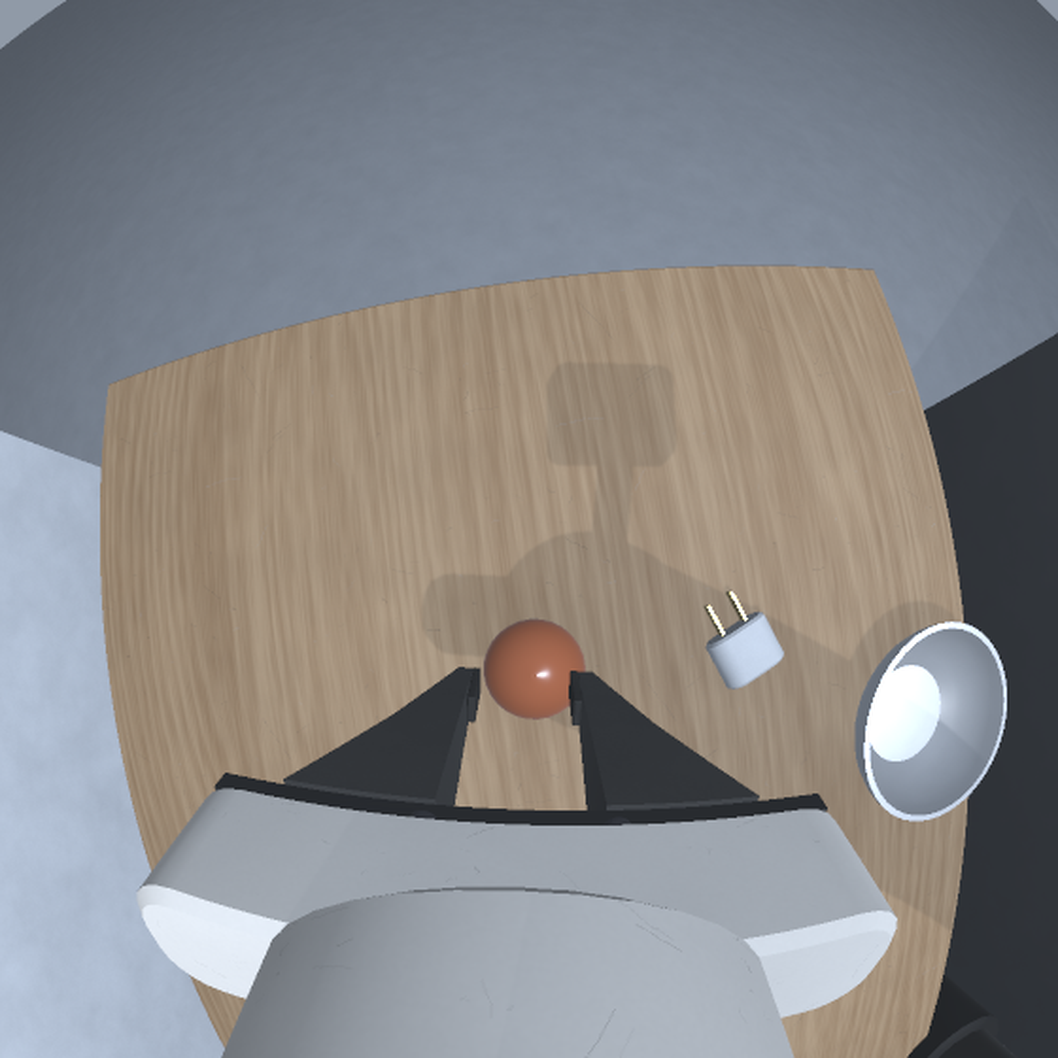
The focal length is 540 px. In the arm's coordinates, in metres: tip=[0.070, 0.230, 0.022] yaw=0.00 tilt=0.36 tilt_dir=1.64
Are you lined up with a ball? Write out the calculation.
Ball: pixel (531, 667)
Spot straight below the gripper: (528, 664)
Gap right in the picture ≈ 0.001 m
Gap up in the picture ≈ -0.001 m
Picture right, in the arm's axes = (cos(yaw), sin(yaw)) = (cos(0.00), sin(0.00)) = (1.000, 0.000)
Picture up, in the arm's axes = (-sin(yaw), cos(yaw)) = (0.000, 1.000)
Move = gap right × picture right + gap up × picture up = 0.001 × (1.000, 0.000) + (-0.001) × (0.000, 1.000) = (0.001, -0.001) m
Goal = tip + move = (0.070, 0.230) + (0.001, -0.001) = (0.071, 0.229) m
Length of the move = √(0.001² + (-0.001)²) = 0.001 m
Lined up (within 0.02 m)? 0.001 < 0.02, so yes
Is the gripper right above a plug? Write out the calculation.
Plug: pixel (743, 647)
Spot straight below the gripper: (528, 664)
Gap right in the picture ≈ 0.095 m
Gap up in the picture ≈ 0.005 m
Picture right, in the arm's axes = (cos(yaw), sin(yaw)) = (cos(0.00), sin(0.00)) = (1.000, 0.000)
Picture up, in the arm's axes = (-sin(yaw), cos(yaw)) = (0.000, 1.000)
Move = gap right × picture right + gap up × picture up = 0.095 × (1.000, 0.000) + 0.005 × (0.000, 1.000) = (0.095, 0.005) m
Goal = tip + move = (0.070, 0.230) + (0.095, 0.005) = (0.165, 0.235) m
Length of the move = √(0.095² + 0.005²) = 0.095 m
Lined up (within 0.02 m)? 0.095 ≥ 0.02, so no
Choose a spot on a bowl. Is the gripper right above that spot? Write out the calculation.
Bowl: pixel (930, 720)
Spot straight below the gripper: (528, 664)
Gap right in the picture ≈ 0.221 m
Gap up in the picture ≈ -0.043 m
Picture right, in the arm's axes = (cos(yaw), sin(yaw)) = (cos(0.00), sin(0.00)) = (1.000, 0.000)
Picture up, in the arm's axes = (-sin(yaw), cos(yaw)) = (0.000, 1.000)
Move = gap right × picture right + gap up × picture up = 0.221 × (1.000, 0.000) + (-0.043) × (0.000, 1.000) = (0.221, -0.043) m
Goal = tip + move = (0.070, 0.230) + (0.221, -0.043) = (0.291, 0.187) m
Length of the move = √(0.221² + (-0.043)²) = 0.225 m
Lined up (within 0.02 m)? 0.225 ≥ 0.02, so no
